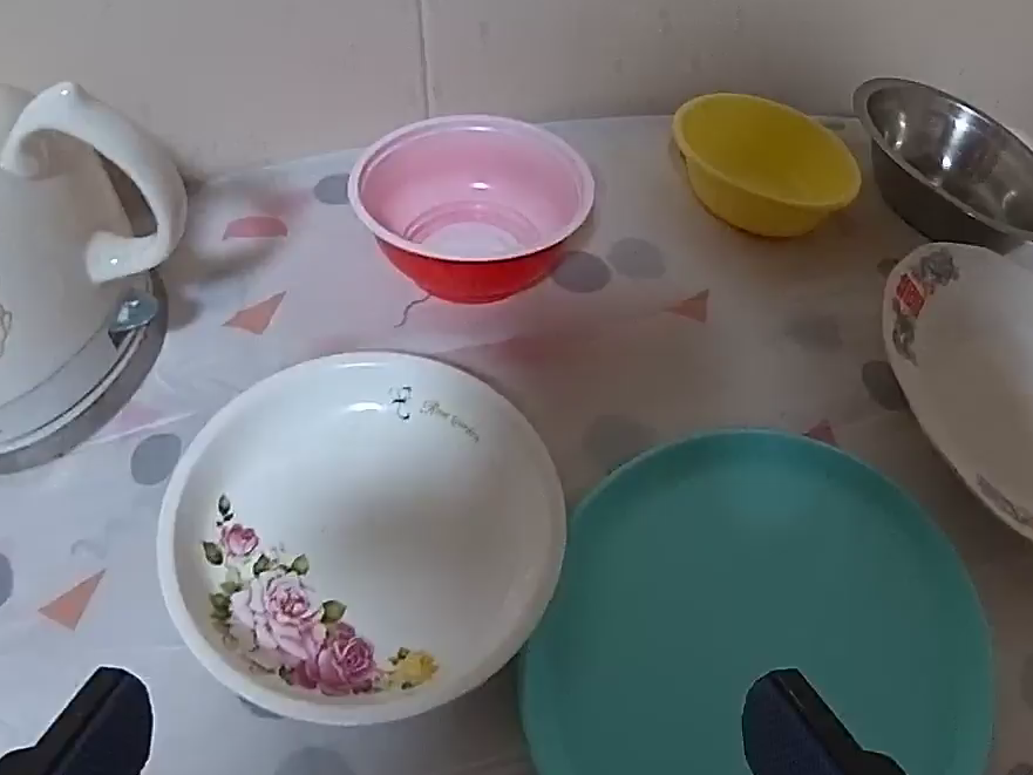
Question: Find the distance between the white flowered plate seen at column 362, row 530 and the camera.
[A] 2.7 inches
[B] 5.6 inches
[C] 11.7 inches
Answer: [C]

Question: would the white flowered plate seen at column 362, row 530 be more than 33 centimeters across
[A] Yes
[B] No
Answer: [B]

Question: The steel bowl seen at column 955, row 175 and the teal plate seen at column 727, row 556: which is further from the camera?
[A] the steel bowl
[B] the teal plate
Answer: [A]

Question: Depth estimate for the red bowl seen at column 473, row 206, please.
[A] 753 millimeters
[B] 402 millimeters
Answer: [B]

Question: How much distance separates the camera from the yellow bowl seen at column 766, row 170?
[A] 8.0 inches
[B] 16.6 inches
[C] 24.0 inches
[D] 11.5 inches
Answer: [B]

